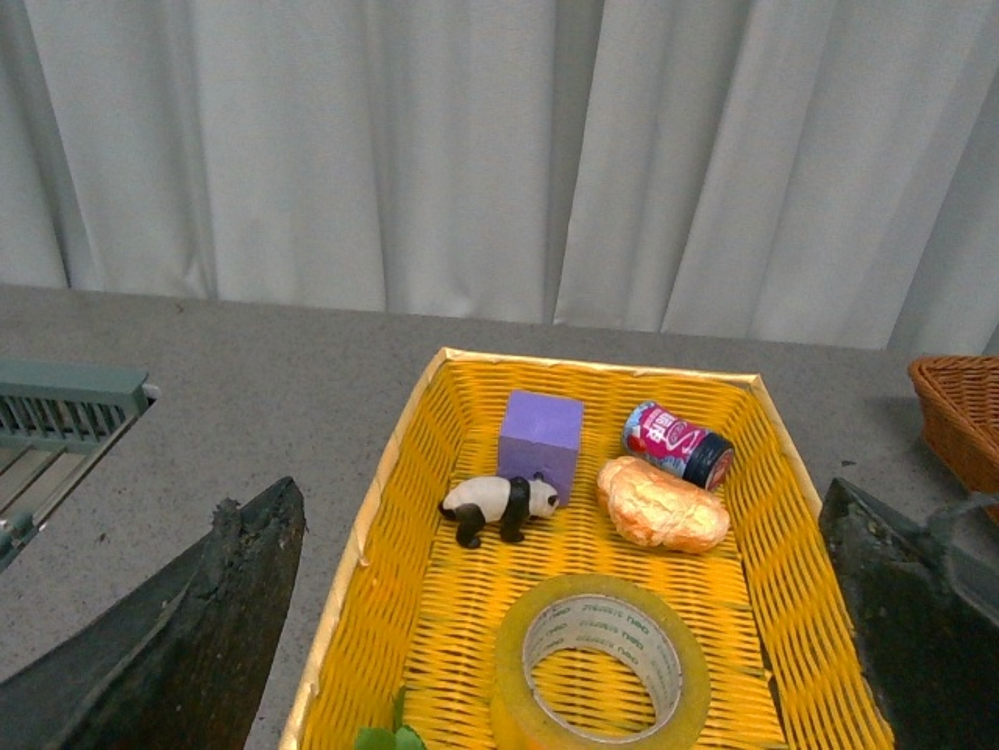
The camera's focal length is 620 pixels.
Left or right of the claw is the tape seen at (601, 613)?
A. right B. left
A. right
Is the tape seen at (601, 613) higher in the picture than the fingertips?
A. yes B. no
B. no
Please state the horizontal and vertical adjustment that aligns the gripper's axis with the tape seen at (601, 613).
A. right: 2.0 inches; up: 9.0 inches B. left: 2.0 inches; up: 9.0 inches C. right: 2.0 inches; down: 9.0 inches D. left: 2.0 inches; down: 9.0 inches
C. right: 2.0 inches; down: 9.0 inches
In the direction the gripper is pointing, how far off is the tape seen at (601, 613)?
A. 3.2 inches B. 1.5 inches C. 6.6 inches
C. 6.6 inches
